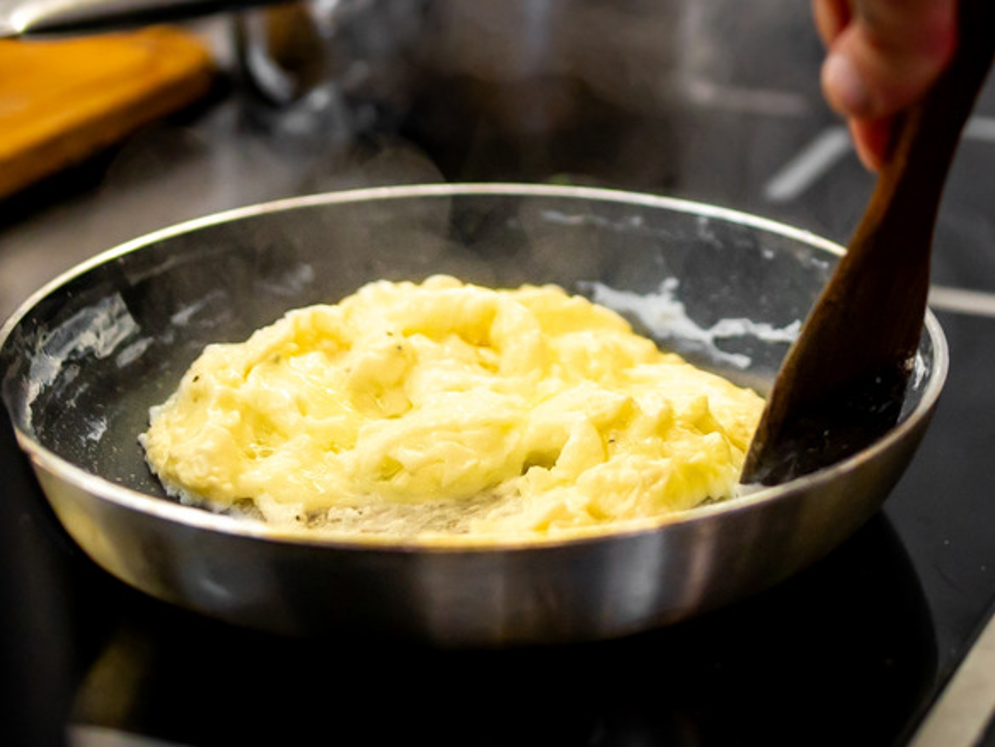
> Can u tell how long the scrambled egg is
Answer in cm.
Roughly 16.6 centimeters.
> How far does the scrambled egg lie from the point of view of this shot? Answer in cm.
Roughly 52.6 centimeters.
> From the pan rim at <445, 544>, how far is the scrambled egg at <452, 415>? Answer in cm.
Roughly 9.8 centimeters.
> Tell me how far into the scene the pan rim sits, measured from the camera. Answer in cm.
Roughly 43.2 centimeters.
